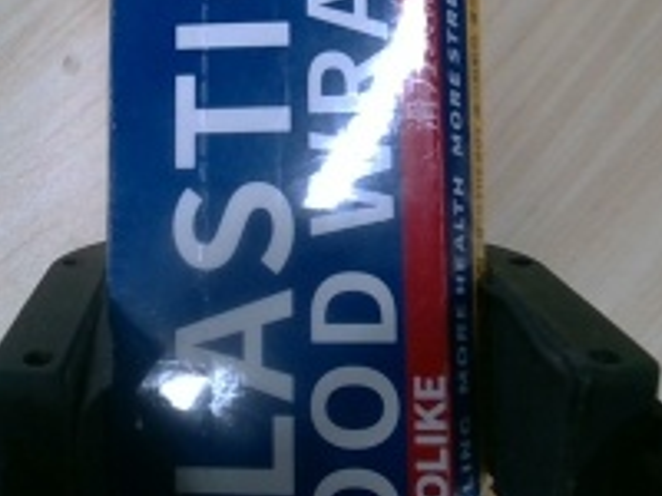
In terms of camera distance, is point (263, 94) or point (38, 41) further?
point (38, 41)

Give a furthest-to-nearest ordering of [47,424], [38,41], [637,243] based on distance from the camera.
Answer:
[637,243], [38,41], [47,424]

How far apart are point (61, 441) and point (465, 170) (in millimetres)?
52

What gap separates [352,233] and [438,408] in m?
0.021

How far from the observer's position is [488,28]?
0.160m

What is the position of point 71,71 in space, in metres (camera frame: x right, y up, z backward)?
(-0.051, 0.035, -0.135)

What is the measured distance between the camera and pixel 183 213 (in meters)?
0.082

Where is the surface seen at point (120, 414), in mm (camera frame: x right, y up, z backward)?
(-24, -19, -79)

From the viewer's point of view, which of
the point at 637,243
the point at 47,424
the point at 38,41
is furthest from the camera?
the point at 637,243

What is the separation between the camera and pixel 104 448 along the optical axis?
3.06 inches

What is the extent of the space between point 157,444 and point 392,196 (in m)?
0.038

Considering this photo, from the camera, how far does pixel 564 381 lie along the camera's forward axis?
7.2cm

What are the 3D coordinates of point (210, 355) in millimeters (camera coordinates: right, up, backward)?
(-14, -12, -80)

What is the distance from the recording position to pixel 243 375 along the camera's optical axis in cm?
8.0

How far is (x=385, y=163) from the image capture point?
0.271 ft

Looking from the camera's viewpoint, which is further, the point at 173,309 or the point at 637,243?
the point at 637,243

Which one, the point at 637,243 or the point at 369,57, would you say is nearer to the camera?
the point at 369,57

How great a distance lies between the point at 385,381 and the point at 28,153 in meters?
0.088

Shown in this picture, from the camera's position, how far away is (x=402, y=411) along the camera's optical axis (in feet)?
0.262

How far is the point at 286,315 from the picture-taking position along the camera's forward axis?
0.265 feet

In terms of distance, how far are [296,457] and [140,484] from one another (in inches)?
0.70

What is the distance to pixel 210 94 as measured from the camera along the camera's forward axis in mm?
83
